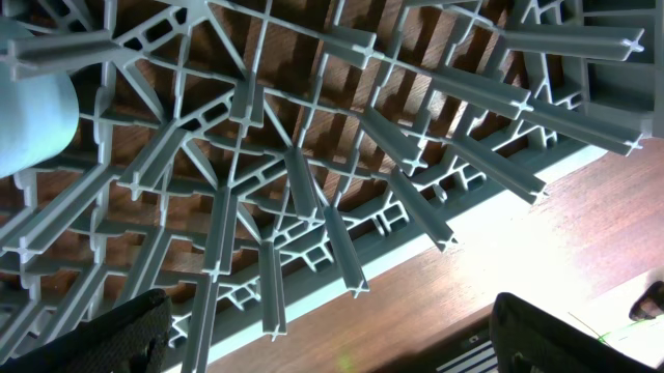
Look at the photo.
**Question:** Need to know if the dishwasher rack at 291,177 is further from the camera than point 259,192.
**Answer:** No.

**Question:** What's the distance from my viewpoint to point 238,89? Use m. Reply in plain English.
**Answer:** From the viewpoint of this photo, point 238,89 is 0.178 m away.

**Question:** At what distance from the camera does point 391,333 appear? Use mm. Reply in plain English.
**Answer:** Relative to the camera, point 391,333 sits at a depth of 345 mm.

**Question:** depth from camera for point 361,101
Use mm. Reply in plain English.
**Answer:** Measured from the camera, point 361,101 is 226 mm away.

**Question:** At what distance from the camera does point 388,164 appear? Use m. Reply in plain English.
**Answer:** Point 388,164 has a depth from the camera of 0.251 m.

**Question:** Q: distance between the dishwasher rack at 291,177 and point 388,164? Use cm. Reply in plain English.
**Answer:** The direct distance between the dishwasher rack at 291,177 and point 388,164 works out to 9.2 cm.

